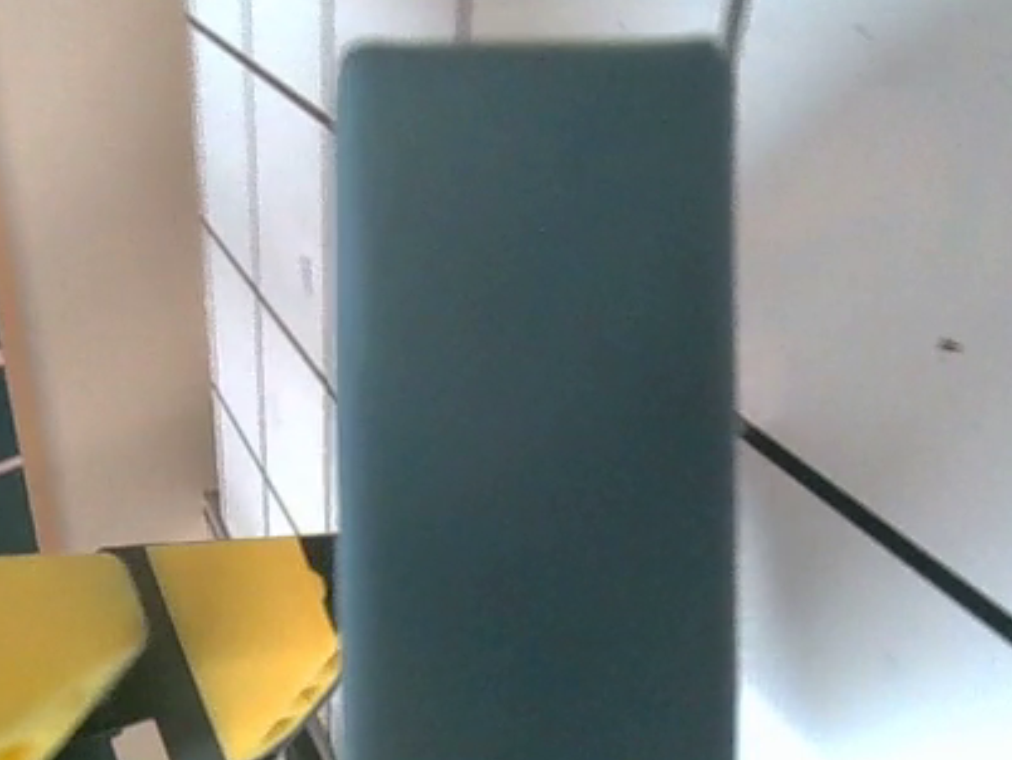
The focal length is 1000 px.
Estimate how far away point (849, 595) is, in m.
0.162
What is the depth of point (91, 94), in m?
0.520
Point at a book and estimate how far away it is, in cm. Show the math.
Pixel: (537, 519)
Edges: (341, 572), (733, 569)
Apparent size = √((733 − 341)² + (572 − 569)²) = 392 px
True size ≈ 1.9 cm
Distance = focal length × true size / apparent size = 1000 × 1.9 / 392 = 4.8 cm
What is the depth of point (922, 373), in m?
0.141
